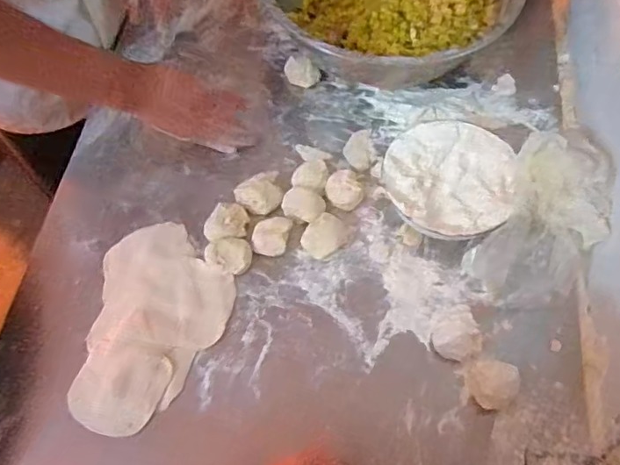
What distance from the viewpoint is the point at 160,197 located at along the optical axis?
2.393 ft

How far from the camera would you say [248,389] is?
605 mm

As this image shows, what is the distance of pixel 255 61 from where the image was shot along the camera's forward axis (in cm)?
84.9

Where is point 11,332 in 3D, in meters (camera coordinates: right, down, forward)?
(-0.364, 0.123, 0.637)

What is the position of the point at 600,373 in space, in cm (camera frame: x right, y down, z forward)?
(33.1, 16.2, 59.9)

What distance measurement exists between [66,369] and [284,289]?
0.28 meters

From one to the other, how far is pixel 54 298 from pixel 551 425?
0.60m

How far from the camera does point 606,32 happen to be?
0.77 m

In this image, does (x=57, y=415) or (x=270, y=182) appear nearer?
(x=57, y=415)

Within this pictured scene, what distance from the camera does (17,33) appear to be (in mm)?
749

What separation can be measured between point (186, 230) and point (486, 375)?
415 mm

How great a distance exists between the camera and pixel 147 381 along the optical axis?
1.961ft

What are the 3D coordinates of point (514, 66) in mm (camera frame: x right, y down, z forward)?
(377, -305, 1014)

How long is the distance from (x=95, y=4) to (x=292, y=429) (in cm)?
65.9

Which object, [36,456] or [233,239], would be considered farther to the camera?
[233,239]

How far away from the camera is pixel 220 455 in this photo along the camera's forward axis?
0.56 meters

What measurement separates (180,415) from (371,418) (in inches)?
8.50

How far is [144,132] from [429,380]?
0.50 m

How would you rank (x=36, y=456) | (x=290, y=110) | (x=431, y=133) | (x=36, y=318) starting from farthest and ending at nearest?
(x=290, y=110), (x=431, y=133), (x=36, y=318), (x=36, y=456)

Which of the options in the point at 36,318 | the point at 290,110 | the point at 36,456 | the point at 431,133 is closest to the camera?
the point at 36,456

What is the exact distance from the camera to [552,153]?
0.64 m

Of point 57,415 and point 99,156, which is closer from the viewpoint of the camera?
point 57,415

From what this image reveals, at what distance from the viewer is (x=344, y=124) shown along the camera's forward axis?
81.5 centimetres
